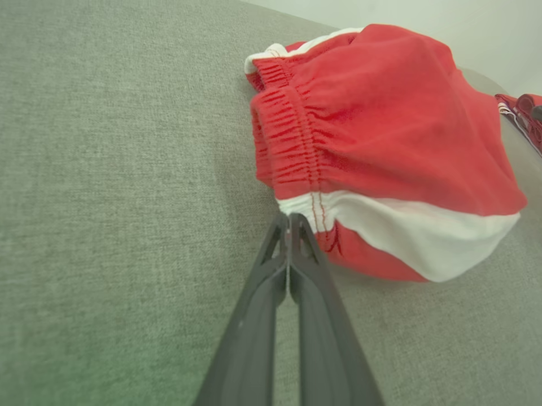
Operator: closer to camera: the point at (161, 303) or the point at (539, 369)?
Robot: point at (161, 303)
Operator: What's the depth to the point at (192, 273)? [inches] Digits only.
Robot: 4.5
Operator: From where the camera stands, is the point at (321, 301) or the point at (459, 282) closer?
Robot: point at (321, 301)
Operator: Tell me the distance between the point at (321, 301) and the point at (136, 111). [inches] Digits only.
Robot: 5.4
Operator: The point at (136, 111) — depth? [inches] Digits only.
Robot: 5.8
